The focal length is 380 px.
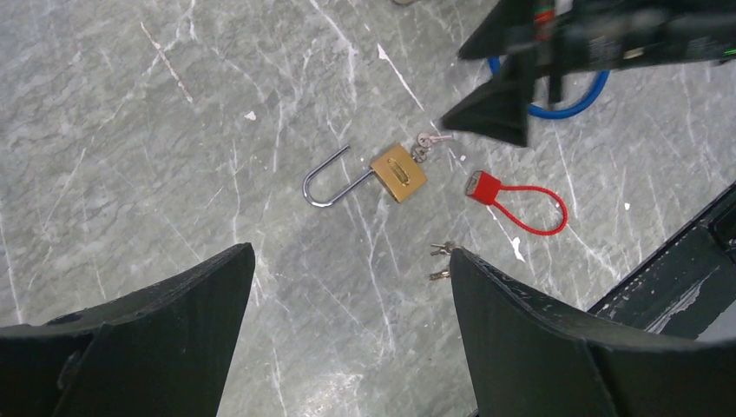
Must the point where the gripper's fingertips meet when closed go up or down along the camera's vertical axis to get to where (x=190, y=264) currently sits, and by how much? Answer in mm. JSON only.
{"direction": "down", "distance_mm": 40}

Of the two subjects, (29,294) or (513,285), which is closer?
(513,285)

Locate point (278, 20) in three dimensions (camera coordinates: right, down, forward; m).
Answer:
(-0.106, -0.227, 0.444)

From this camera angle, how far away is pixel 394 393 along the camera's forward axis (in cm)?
42.8

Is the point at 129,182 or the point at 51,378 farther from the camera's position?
the point at 129,182

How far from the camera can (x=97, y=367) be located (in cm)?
6.4

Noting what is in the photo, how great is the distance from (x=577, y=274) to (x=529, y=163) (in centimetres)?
15.6

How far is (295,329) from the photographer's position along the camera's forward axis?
16.33 inches

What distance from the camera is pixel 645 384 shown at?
50 millimetres

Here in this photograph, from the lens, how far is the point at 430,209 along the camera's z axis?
45.6 cm

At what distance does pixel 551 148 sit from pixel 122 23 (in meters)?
0.537

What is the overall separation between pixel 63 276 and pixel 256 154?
231 mm

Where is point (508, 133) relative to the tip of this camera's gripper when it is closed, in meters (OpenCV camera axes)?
(0.124, -0.082, 0.163)

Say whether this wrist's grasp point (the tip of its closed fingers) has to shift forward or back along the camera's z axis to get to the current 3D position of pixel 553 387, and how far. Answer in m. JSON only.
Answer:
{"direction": "back", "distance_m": 0.080}

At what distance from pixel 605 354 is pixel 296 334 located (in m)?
0.395

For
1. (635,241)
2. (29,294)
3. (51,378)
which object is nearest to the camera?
(51,378)

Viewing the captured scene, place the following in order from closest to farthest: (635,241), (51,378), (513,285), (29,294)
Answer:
(51,378)
(513,285)
(29,294)
(635,241)

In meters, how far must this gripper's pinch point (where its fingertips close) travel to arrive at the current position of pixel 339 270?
0.286

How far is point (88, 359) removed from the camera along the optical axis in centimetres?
6.2

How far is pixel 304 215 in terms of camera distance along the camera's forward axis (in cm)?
42.8

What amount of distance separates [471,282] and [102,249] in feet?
1.340

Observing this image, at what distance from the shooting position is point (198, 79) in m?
0.421

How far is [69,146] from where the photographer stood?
1.282 feet

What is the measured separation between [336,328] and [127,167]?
288 millimetres

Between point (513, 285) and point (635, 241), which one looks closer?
point (513, 285)

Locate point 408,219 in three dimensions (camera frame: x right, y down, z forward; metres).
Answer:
(0.049, 0.010, 0.449)

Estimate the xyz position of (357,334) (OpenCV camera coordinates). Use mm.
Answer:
(-11, 140, 426)
